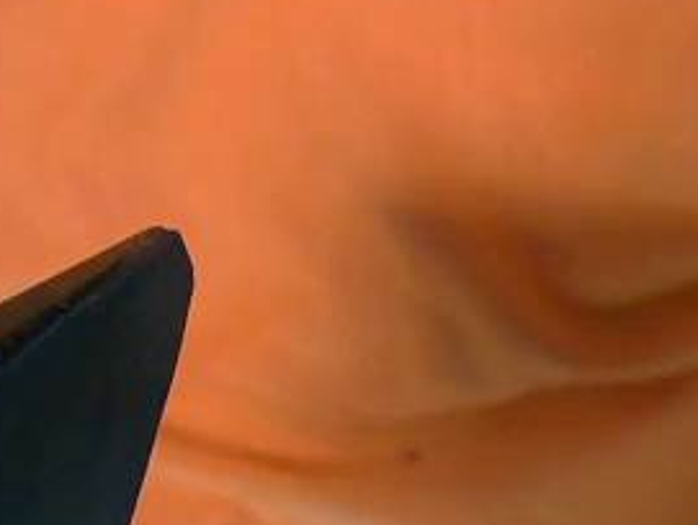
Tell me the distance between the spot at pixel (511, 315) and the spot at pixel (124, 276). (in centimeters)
Around 10.2 centimetres.
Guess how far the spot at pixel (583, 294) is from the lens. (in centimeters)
It's 20.4 centimetres away.
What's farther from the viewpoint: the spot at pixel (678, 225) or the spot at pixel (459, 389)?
Looks like the spot at pixel (459, 389).
